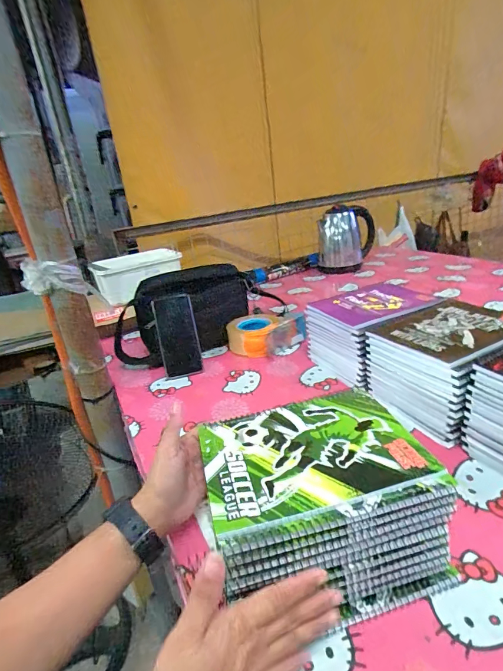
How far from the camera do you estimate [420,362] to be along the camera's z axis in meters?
0.505

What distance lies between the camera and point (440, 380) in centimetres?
48.4

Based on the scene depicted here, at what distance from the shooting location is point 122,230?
1231mm

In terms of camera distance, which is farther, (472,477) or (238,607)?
(472,477)

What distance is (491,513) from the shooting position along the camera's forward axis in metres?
0.405

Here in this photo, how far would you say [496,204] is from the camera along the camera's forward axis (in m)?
1.888

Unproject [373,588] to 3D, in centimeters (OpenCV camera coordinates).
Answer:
(10.6, 21.9, 33.1)

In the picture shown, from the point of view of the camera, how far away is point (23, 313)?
158.8 centimetres

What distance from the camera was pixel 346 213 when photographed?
4.347 feet

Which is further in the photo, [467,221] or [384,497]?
[467,221]

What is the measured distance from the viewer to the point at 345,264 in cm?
130.6

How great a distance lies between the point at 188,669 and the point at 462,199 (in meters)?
2.046

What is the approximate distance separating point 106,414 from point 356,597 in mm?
546

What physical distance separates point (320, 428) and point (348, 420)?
0.105 feet

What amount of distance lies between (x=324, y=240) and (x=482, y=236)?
1176 millimetres

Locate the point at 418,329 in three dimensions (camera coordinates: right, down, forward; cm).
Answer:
(25.1, -0.8, 57.2)

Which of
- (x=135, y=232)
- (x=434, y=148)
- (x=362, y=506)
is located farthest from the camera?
(x=434, y=148)

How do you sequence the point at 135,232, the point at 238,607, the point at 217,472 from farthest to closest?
the point at 135,232
the point at 217,472
the point at 238,607

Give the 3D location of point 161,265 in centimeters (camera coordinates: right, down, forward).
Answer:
(-24.4, -18.9, 103.3)

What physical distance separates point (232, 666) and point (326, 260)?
1245 mm

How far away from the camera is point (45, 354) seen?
1454mm

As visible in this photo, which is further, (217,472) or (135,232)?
(135,232)

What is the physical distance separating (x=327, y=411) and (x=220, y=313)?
47.4 cm
